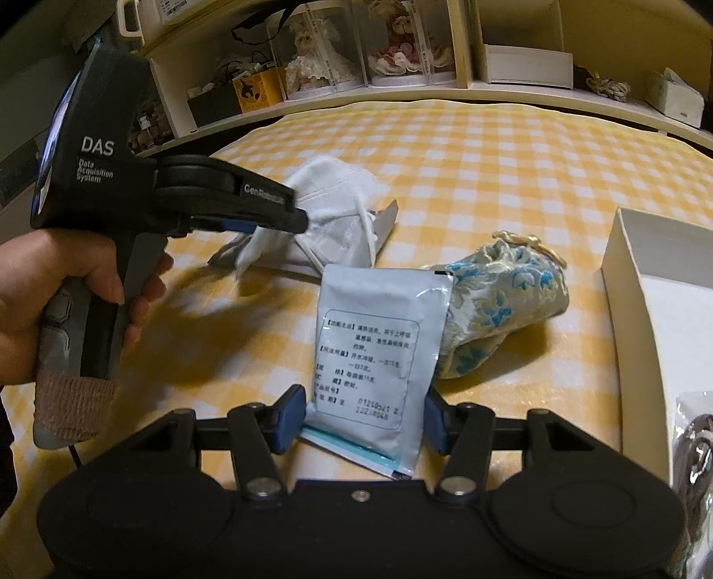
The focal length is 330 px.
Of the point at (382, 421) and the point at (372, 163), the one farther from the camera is the point at (372, 163).
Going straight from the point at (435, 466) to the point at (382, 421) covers 0.033 metres.
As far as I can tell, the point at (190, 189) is 0.126 metres from the camera.
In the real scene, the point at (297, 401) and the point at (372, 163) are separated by 0.284 metres, point to point.
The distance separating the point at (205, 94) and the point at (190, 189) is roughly 0.775 metres.
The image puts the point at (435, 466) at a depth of 0.128 metres.
